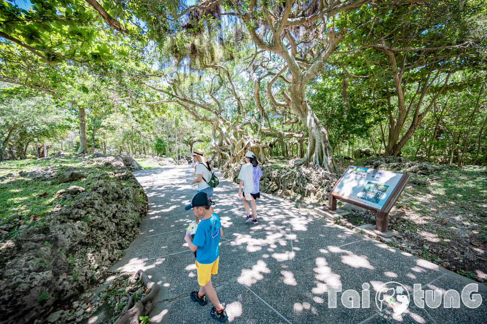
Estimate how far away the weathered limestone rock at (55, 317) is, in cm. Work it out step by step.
Edge pixels: (46, 319), (63, 311)
Real size ≈ 20.0 cm
Size in pixels = √((63 - 46)² + (319 - 311)²) = 19 px
Focal length ≈ 180 px
Distance = focal length × real size / size in pixels = 180 × 20.0 / 19 = 189.5 cm
